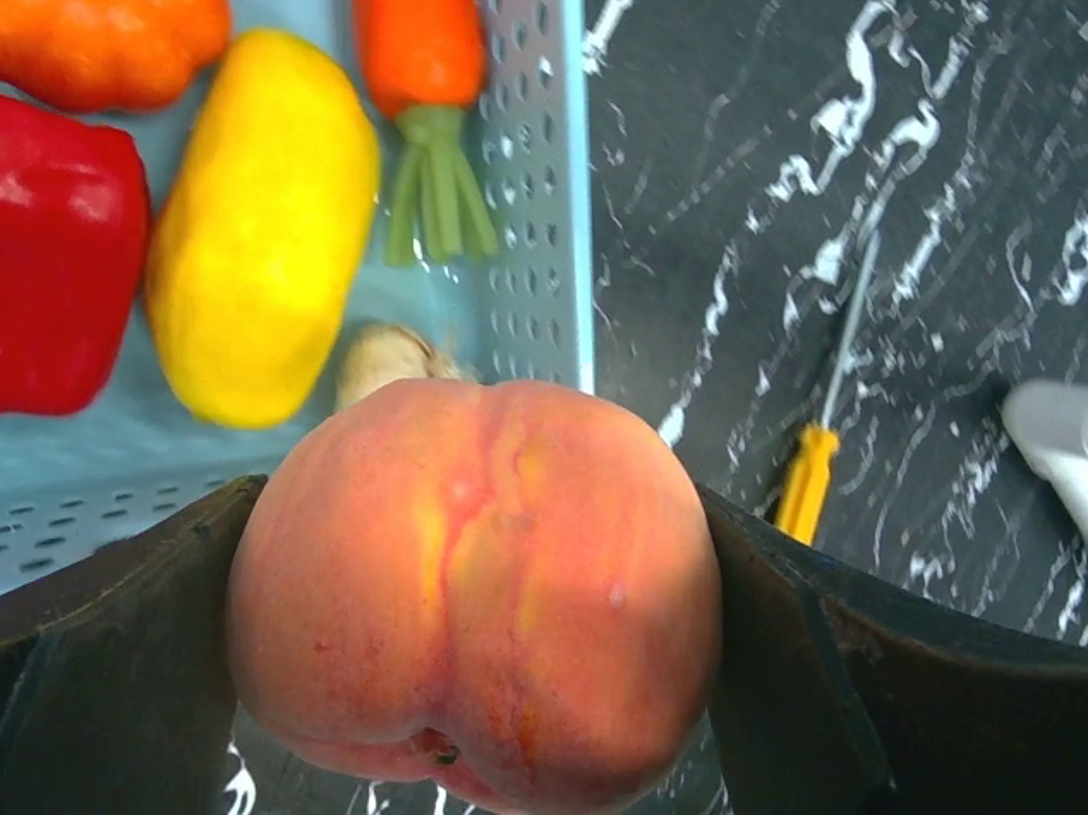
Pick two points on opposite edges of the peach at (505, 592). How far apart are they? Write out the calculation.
Actual size ≈ 7.1 cm
Edges: (245, 529), (719, 644)
Size in the image = √((719 − 245)² + (644 − 529)²) = 488 px
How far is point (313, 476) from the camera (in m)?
0.11
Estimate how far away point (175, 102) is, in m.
0.23
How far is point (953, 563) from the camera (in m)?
0.39
